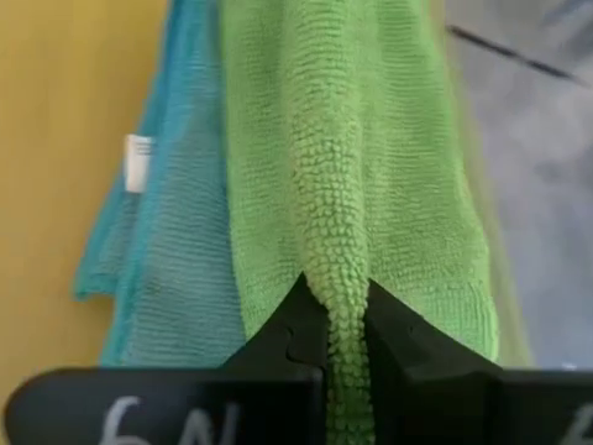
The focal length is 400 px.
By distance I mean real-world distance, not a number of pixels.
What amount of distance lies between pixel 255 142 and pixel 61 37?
95mm

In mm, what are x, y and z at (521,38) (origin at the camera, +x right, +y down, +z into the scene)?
(1347, -1097, 2398)

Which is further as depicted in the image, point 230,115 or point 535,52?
point 535,52

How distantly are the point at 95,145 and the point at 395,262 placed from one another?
0.12 m

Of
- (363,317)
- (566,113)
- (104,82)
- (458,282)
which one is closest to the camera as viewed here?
(363,317)

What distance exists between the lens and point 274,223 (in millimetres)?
123

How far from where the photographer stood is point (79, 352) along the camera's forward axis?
0.12 meters

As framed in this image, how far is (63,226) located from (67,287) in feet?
0.07

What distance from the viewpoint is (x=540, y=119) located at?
2.19m

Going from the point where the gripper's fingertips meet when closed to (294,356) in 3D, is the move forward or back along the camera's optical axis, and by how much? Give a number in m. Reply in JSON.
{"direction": "back", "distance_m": 0.047}

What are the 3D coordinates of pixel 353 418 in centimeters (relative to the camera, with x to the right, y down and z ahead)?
(1.1, 3.8, 7.8)

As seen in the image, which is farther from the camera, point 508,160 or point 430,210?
point 508,160

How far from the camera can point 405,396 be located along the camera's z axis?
0.05 meters

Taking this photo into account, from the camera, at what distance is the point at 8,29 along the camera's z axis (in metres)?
0.14

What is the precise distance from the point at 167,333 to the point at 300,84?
8.5 cm

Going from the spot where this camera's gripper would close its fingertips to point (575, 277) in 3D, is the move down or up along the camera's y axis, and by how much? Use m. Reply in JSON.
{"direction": "down", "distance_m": 0.234}

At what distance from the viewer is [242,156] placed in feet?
0.43

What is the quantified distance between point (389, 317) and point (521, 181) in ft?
6.98

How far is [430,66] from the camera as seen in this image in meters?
0.16

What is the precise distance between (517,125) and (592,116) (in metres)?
0.81

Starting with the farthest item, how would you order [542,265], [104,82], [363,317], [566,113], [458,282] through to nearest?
1. [566,113]
2. [542,265]
3. [104,82]
4. [458,282]
5. [363,317]

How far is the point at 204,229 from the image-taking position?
5.31 inches

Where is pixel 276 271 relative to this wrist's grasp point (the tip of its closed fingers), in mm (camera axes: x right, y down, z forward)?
(-13, -3, 10)

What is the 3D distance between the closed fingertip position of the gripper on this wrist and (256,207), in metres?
0.04

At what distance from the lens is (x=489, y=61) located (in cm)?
215.5

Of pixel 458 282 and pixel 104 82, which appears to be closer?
pixel 458 282

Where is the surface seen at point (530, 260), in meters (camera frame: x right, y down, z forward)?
(1.011, 0.163, 1.744)
